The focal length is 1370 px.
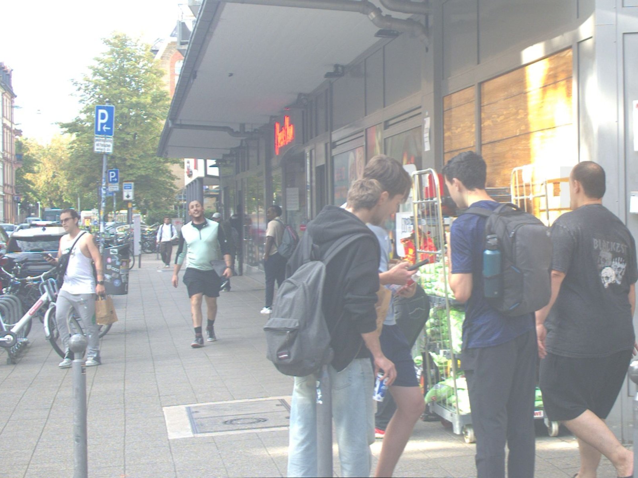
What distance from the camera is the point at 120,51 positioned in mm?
78581

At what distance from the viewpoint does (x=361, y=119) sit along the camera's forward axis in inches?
686

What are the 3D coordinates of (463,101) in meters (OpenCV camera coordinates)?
(1.26, -1.19, 11.84)

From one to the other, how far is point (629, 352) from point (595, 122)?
7.17 feet

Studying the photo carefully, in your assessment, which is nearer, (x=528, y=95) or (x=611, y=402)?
(x=611, y=402)

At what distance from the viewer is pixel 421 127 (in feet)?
44.5

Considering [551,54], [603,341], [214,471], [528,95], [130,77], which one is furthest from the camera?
[130,77]

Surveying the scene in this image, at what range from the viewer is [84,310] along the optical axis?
14.9m

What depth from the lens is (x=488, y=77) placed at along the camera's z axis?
10737 millimetres

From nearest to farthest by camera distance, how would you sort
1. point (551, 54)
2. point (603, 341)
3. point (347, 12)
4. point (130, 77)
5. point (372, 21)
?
point (603, 341)
point (551, 54)
point (347, 12)
point (372, 21)
point (130, 77)

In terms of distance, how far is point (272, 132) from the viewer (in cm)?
2813

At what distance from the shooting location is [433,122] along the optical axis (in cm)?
1292

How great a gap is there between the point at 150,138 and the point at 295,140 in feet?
186

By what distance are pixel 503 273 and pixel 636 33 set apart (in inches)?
107

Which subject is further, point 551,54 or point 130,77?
point 130,77

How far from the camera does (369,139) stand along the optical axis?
56.0ft

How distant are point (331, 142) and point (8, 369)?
693cm

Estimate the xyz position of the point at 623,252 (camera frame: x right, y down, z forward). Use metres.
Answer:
(1.48, 0.07, 6.62)

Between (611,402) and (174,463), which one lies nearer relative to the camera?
(611,402)

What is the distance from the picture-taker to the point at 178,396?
1181cm

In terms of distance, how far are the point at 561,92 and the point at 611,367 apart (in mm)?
2987

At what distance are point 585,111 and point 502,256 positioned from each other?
2.86 m

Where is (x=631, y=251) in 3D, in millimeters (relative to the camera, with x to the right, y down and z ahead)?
(1523, 60, 6657)
